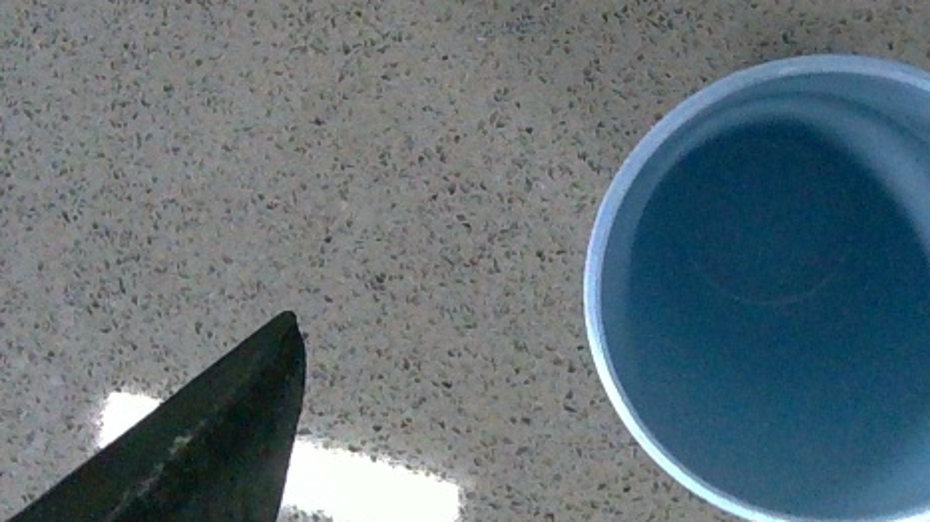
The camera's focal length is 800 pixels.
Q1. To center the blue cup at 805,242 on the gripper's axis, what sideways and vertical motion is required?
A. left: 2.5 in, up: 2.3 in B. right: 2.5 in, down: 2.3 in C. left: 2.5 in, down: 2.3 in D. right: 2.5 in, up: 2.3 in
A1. B

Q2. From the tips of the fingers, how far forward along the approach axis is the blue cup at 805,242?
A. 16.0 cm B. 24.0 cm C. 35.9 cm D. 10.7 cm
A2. D

